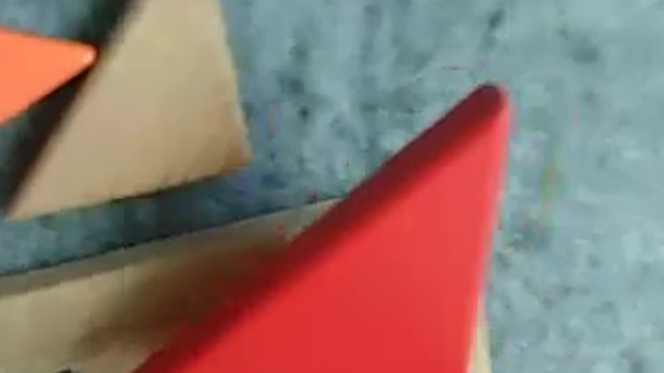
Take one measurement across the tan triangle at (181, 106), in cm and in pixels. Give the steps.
Actual size: about 2.2 cm
Edges: (99, 58), (248, 145)
Size in pixels = sqrt((248 - 99)^2 + (145 - 58)^2) = 173 px
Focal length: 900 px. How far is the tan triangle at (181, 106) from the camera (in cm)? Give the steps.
Distance = focal length * actual size / size in pixels = 900 * 2.2 / 173 = 11.4 cm
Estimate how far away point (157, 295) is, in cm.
12.4
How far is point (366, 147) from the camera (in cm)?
13.1
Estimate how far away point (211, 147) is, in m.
0.118
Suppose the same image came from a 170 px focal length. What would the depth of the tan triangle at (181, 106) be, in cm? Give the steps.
Distance = focal length * actual size / size in pixels = 170 * 2.2 / 173 = 2.2 cm
